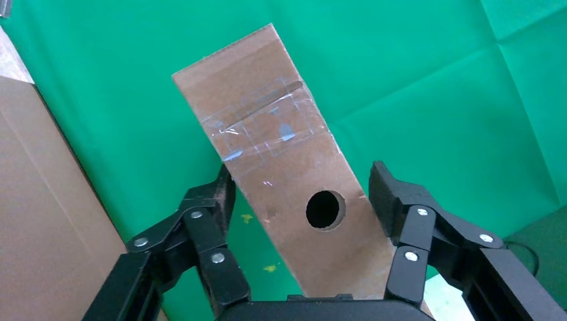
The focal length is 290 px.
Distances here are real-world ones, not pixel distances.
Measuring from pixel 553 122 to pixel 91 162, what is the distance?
0.635m

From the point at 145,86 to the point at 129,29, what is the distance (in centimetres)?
6.6

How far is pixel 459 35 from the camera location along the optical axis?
0.385m

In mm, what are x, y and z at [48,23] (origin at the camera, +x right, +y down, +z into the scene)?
(-263, -157, 322)

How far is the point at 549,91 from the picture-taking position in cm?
41.2

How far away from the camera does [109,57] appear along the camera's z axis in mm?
342

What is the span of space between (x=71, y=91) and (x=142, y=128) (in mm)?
90

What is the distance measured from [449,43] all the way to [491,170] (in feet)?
0.631

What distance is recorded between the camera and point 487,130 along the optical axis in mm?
411

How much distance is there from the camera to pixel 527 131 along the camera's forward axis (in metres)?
0.418

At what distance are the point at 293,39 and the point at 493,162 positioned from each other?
334 mm

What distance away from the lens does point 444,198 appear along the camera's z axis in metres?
0.417

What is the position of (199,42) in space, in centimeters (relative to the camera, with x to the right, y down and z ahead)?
(-10.2, -14.6, 34.8)

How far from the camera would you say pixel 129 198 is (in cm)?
36.7

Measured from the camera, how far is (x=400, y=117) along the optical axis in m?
0.392

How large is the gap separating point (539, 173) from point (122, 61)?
59.6cm

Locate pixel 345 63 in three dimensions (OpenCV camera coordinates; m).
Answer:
(0.078, -0.129, 0.372)

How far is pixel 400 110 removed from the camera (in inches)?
15.37
